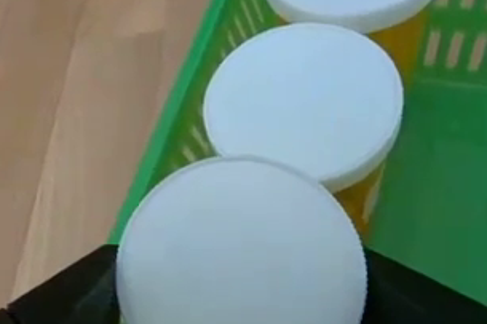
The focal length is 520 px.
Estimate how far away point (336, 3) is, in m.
0.133
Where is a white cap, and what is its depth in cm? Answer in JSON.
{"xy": [240, 272], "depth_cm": 9.1}
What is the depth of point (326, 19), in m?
0.133
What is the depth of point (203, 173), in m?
0.096
